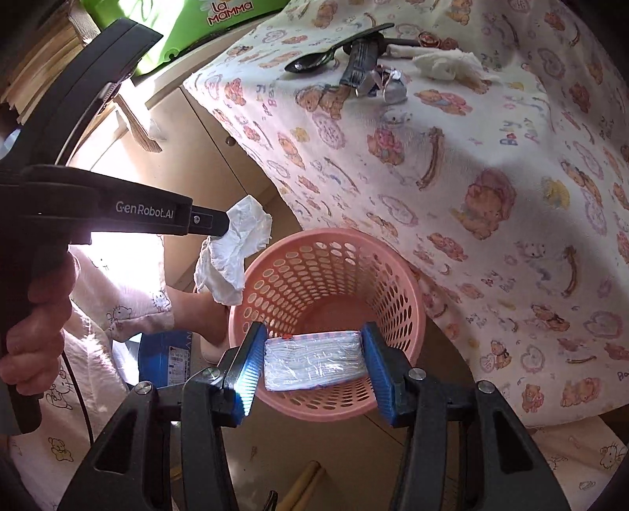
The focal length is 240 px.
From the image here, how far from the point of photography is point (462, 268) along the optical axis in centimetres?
16.1

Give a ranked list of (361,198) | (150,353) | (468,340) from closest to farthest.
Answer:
(361,198)
(468,340)
(150,353)

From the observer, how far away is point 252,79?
0.145 m

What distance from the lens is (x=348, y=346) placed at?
0.357ft

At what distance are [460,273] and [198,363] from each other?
22.17 inches

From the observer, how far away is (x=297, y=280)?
1.314 ft

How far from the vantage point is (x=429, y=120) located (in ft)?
0.302

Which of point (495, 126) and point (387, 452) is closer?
point (495, 126)

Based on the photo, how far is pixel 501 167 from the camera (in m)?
0.075

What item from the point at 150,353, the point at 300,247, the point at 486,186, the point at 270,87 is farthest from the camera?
the point at 150,353

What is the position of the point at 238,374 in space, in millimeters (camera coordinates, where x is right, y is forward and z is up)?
(-27, 77, -39)

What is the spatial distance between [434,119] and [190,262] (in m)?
0.576

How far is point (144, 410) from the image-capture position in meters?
0.051

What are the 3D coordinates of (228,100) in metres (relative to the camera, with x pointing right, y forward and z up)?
(-0.079, 0.175, 0.152)

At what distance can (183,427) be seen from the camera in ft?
0.159

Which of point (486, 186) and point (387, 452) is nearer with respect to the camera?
point (486, 186)

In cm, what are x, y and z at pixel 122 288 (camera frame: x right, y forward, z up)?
(-23.2, 22.4, -2.8)

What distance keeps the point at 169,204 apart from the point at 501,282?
0.193m

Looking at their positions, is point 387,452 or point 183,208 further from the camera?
point 387,452

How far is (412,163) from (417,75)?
0.263 feet

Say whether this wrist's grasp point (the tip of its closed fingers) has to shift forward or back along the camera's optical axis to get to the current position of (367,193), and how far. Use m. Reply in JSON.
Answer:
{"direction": "forward", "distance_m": 0.044}

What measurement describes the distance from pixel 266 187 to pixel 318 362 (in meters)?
0.544

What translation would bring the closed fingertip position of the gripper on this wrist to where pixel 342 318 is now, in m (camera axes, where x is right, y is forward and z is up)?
(0.055, 0.342, -0.069)

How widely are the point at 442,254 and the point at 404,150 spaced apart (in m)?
0.101

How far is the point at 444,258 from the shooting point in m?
0.174

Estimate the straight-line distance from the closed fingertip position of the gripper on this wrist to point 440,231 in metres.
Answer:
0.101

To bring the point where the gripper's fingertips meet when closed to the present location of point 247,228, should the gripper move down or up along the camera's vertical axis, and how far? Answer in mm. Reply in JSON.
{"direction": "up", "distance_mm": 63}
